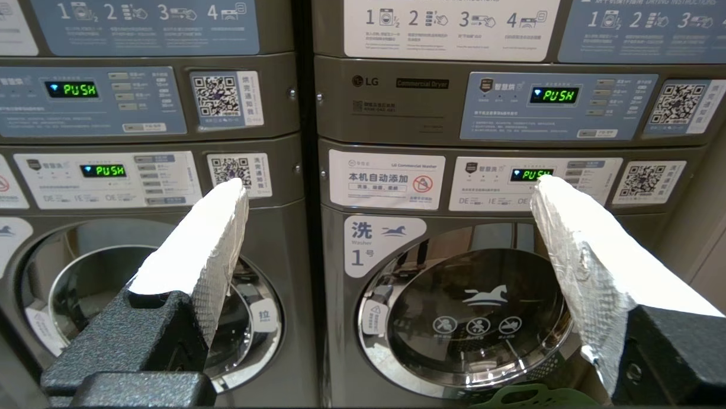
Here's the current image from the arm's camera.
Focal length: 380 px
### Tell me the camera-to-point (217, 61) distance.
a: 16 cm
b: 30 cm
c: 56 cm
c

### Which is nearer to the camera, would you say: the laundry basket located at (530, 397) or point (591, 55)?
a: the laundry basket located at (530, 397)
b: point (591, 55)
b

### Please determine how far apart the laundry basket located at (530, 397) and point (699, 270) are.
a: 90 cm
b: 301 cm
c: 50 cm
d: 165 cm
c

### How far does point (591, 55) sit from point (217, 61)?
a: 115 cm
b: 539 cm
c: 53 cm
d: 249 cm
c

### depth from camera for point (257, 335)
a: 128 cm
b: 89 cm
b

